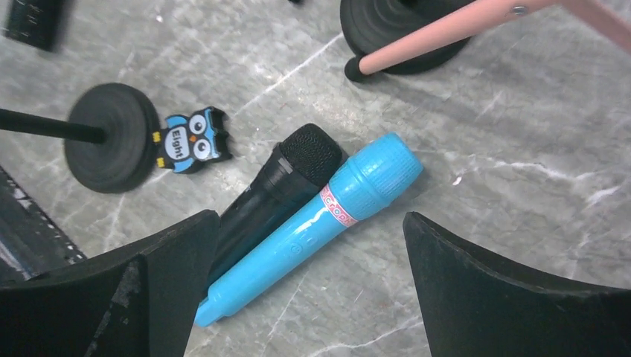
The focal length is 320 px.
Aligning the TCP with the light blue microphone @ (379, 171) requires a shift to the right.
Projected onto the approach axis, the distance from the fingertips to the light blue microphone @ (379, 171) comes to 6.2 centimeters.
